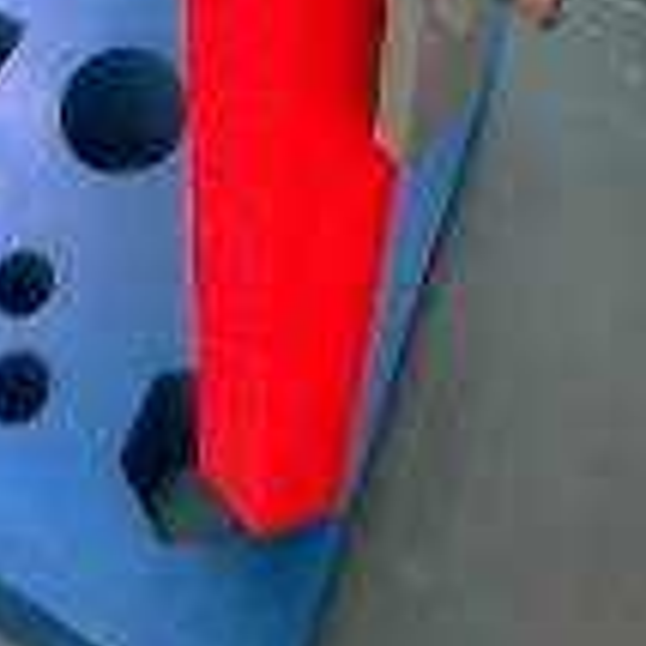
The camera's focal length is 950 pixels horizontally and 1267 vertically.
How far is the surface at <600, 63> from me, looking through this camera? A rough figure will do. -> Approximately 408 mm
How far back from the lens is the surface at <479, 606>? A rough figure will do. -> Approximately 309 mm
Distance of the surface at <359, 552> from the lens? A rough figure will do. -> Approximately 312 mm
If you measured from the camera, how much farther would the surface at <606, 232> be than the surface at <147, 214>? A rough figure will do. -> Approximately 77 mm
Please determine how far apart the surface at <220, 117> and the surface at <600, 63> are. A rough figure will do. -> Approximately 303 mm
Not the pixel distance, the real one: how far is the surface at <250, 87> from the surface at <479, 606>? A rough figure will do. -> Approximately 207 mm
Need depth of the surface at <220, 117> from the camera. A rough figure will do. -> Approximately 143 mm
